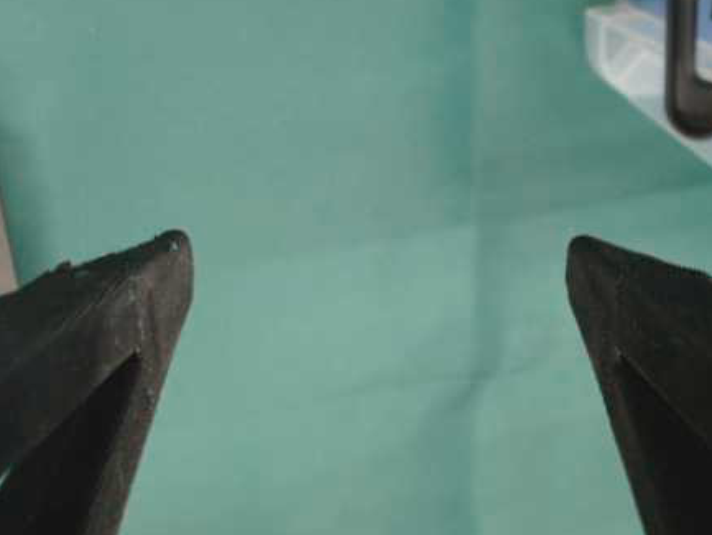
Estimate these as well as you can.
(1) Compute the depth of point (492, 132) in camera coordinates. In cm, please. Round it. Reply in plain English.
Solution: About 42 centimeters from the camera.
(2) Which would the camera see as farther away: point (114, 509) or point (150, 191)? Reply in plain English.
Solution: I'd go with point (150, 191).
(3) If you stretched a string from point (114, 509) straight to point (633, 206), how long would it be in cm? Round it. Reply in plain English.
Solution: I'd say 35 centimeters.
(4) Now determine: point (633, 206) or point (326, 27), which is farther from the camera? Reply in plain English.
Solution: Point (633, 206) is the more distant one.
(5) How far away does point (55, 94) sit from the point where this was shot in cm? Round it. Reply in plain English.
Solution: It's 38 centimeters away.
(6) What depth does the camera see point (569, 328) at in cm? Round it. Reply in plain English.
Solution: Depth: 47 centimeters.
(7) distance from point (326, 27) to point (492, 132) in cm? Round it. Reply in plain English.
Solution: It comes to 8 centimeters.
